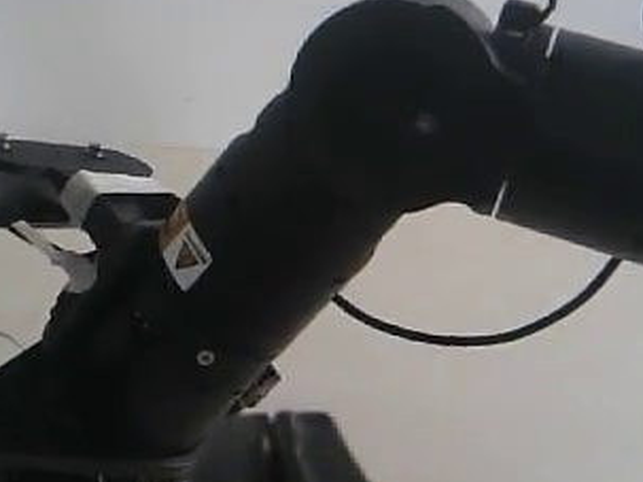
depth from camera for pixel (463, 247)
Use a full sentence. Looking through the camera, pixel (463, 247) is about 84 cm away.
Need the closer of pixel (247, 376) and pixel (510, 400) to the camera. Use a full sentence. Comparing pixel (247, 376) and pixel (510, 400), the smaller distance from the camera belongs to pixel (247, 376).
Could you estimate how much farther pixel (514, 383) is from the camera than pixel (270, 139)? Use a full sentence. How much farther pixel (514, 383) is than pixel (270, 139) from the camera: 38 cm.
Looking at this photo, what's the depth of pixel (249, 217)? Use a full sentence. The range from the camera to pixel (249, 217) is 32 cm.
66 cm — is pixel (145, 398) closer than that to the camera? Yes.
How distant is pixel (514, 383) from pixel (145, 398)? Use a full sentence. The vector from pixel (145, 398) to pixel (514, 383) has a length of 40 cm.
